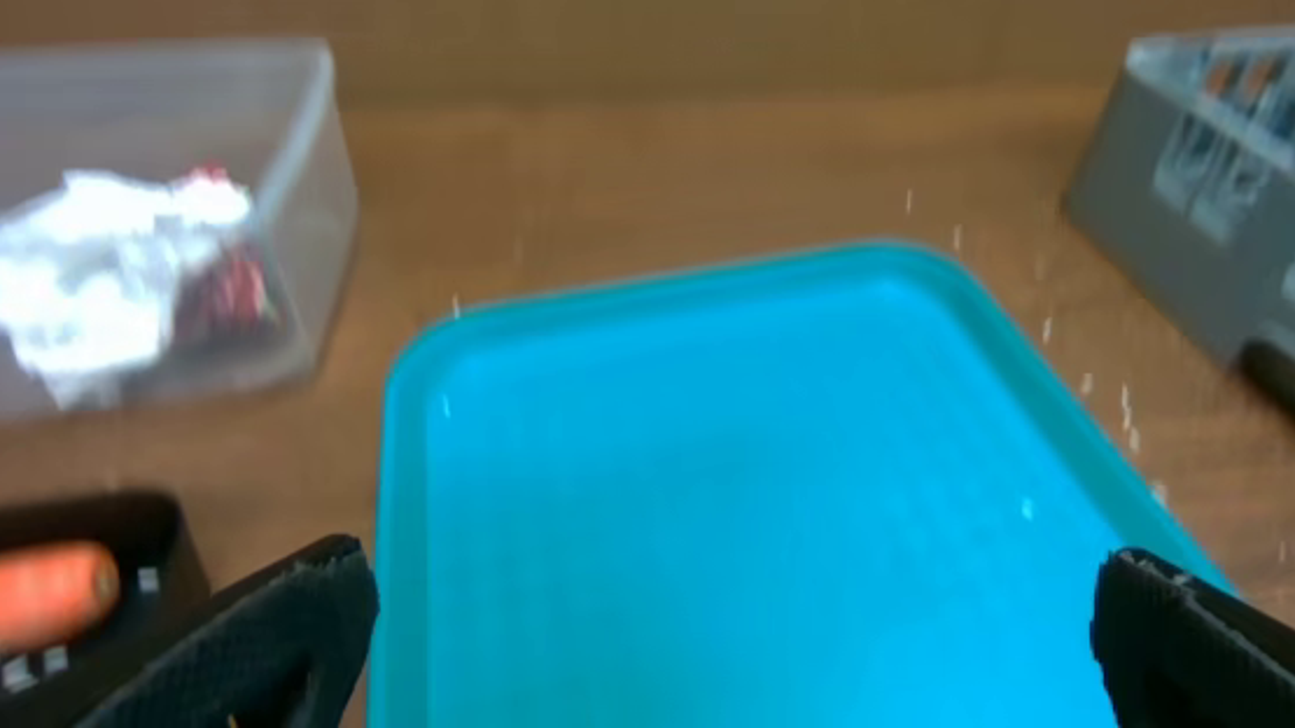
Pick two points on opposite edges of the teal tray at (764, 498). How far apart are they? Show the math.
True size: about 31.3 cm
Opposite edges: (381, 486), (1144, 486)
Apparent size = 1144 - 381 = 763 px
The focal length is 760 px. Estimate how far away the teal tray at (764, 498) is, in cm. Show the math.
Distance from the camera = focal length * true size / apparent size = 760 * 31.3 / 763 = 31.2 cm
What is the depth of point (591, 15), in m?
0.562
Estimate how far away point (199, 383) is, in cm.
34.9
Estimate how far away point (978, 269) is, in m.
0.447
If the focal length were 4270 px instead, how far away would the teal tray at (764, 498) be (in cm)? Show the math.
Distance from the camera = focal length * true size / apparent size = 4270 * 31.3 / 763 = 175.2 cm
